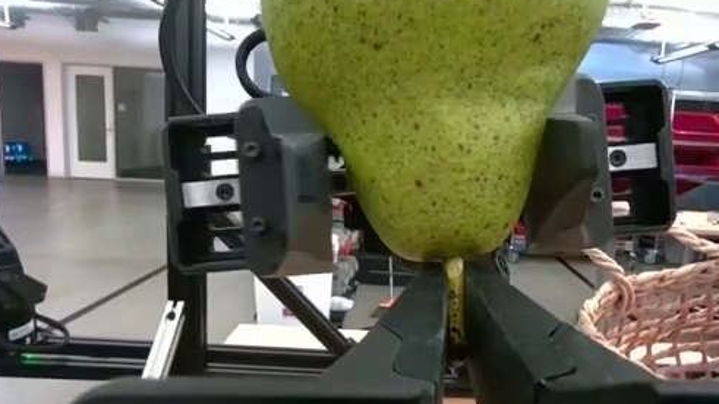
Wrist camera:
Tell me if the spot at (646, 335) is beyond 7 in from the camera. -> yes
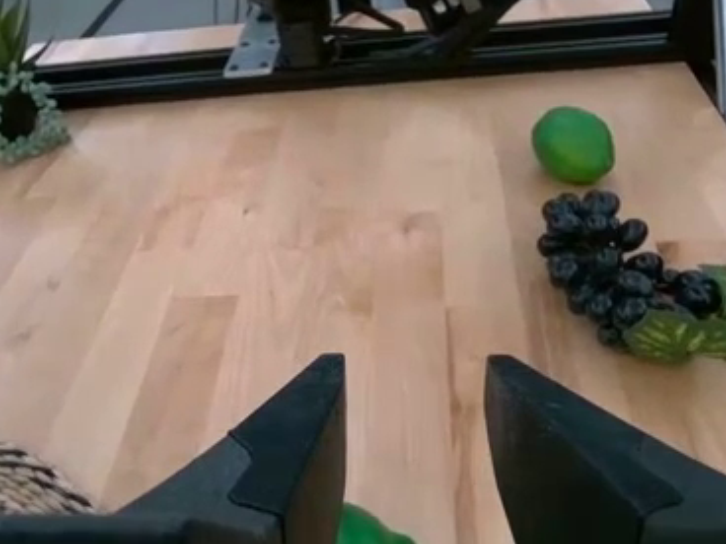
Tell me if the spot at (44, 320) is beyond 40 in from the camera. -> no
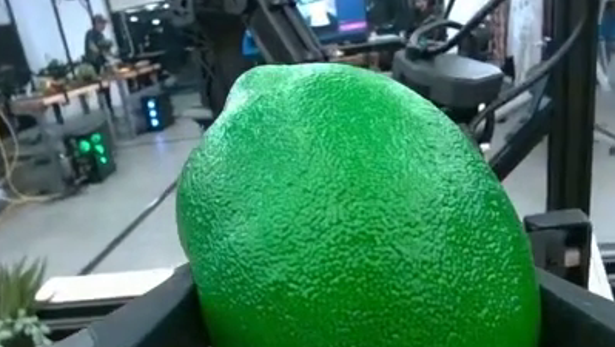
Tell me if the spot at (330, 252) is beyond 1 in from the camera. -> yes
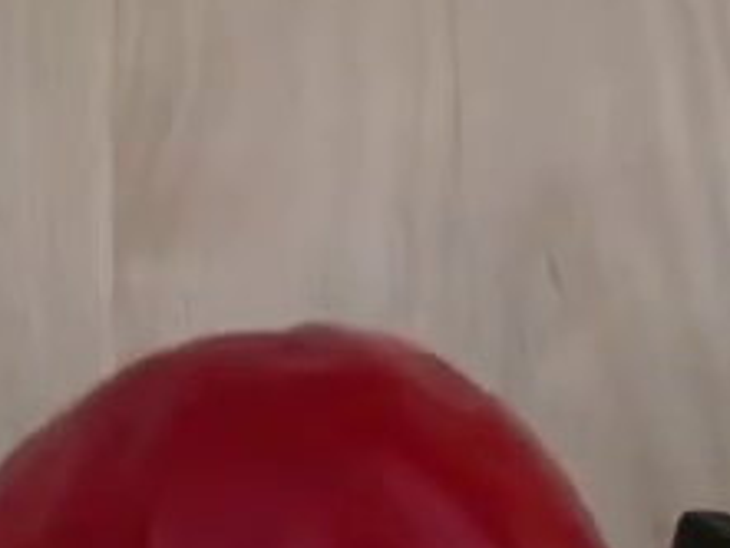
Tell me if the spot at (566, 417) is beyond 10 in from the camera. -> no
